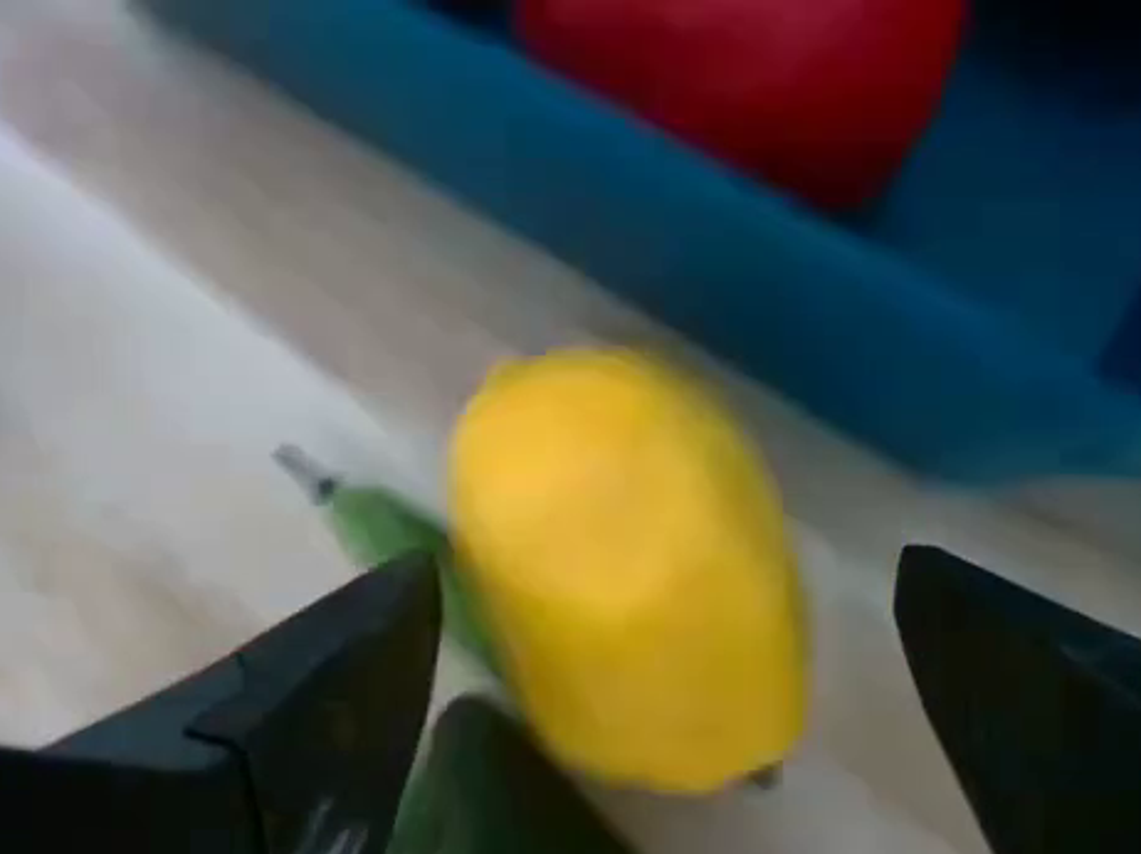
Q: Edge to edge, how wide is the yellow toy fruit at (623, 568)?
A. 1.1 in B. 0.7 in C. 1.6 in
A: C.
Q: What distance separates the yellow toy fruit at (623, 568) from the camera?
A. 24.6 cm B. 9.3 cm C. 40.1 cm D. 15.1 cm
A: B.
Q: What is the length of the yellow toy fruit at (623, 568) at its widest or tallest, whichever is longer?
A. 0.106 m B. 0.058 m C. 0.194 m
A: B.
